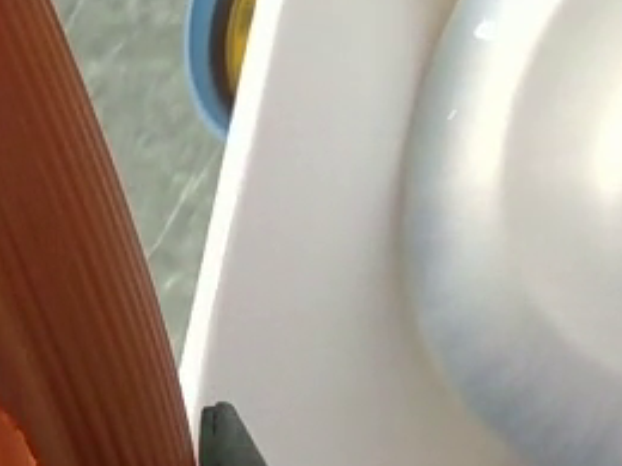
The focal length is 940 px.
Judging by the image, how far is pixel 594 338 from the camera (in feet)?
0.804

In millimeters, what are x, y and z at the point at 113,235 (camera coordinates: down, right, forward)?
(0, -20, 94)

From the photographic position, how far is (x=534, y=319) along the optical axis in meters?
0.257

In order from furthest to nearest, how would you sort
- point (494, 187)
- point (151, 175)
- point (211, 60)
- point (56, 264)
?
point (151, 175) > point (211, 60) > point (494, 187) > point (56, 264)

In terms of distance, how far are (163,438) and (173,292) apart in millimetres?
460

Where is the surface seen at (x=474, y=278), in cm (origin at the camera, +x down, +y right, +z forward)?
(1.3, 4.5, 27.0)

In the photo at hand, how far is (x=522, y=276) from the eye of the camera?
0.266 m

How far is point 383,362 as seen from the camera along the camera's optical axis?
309 mm

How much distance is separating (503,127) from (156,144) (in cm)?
35.6

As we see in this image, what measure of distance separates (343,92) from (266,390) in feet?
0.315

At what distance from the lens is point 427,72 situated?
1.019 ft

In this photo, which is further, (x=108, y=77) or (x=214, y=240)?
(x=108, y=77)

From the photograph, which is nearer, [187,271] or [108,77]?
[187,271]

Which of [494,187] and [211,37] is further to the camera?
[211,37]

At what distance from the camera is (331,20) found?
0.297m

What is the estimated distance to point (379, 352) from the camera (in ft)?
1.008

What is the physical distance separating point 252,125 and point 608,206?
0.331ft

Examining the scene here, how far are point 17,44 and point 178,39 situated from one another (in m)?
0.541

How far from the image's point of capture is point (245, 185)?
0.278m

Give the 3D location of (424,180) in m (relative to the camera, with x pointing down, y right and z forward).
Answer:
(-0.016, 0.034, 0.292)

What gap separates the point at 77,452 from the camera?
0.285 feet

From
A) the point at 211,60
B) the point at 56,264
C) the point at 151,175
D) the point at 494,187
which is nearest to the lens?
the point at 56,264

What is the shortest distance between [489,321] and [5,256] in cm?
19.5
